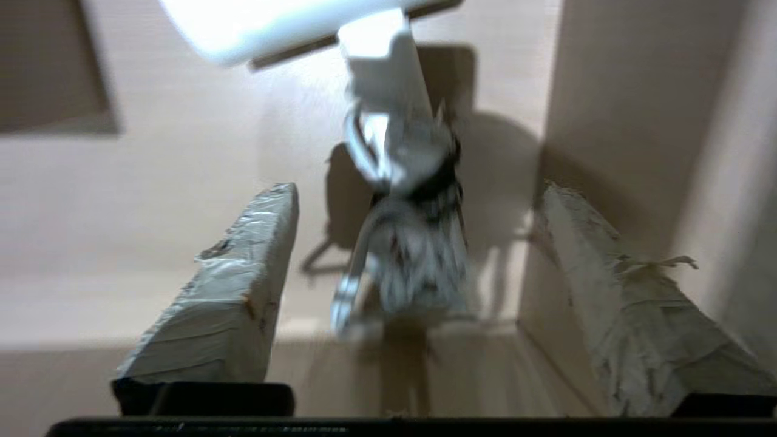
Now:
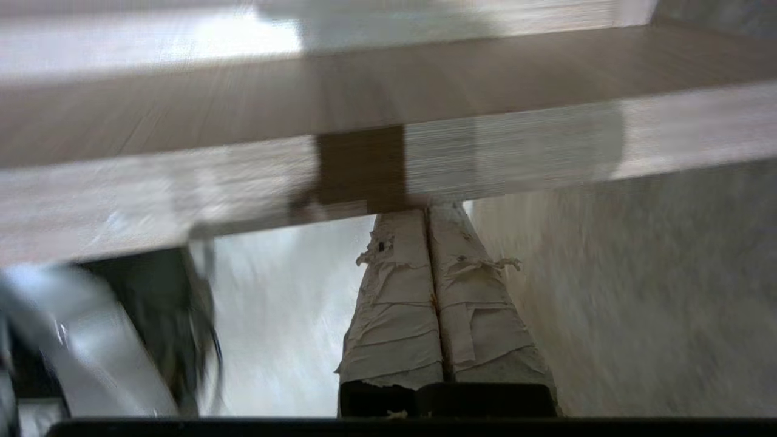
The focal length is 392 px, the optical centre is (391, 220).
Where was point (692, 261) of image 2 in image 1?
out of view
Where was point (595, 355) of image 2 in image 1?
out of view
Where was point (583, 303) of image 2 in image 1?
out of view
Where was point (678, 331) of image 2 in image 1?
out of view
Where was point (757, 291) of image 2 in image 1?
out of view
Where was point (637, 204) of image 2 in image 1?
out of view
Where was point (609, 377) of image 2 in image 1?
out of view
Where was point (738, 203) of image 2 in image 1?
out of view
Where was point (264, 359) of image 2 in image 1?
out of view
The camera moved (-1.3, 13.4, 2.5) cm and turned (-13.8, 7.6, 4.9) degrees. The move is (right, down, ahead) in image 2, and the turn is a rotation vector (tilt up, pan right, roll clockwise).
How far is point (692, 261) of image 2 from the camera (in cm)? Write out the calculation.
In image 1: out of view, so can't triangulate
Depth: about 26.6 cm
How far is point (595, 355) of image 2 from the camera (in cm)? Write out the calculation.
In image 1: out of view, so can't triangulate
Depth: about 39.6 cm
